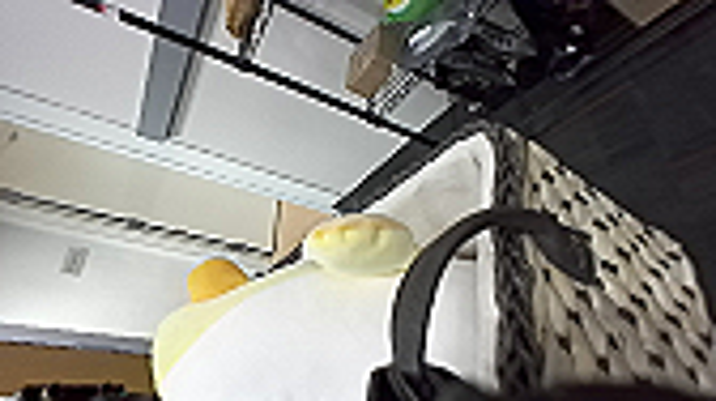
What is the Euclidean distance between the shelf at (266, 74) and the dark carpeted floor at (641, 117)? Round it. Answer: 1.1 m
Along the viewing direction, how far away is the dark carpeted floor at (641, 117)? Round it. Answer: 1.0 m
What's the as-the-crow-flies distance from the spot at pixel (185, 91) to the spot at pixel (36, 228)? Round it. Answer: 1.9 m
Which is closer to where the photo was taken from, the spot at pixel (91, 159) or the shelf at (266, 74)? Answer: the shelf at (266, 74)
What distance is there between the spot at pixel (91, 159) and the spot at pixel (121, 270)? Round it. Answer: 0.8 m
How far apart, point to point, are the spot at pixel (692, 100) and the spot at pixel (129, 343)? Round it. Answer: 1.9 m
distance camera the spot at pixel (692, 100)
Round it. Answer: 0.9 m
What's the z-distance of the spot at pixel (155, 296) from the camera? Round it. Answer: 2.7 m
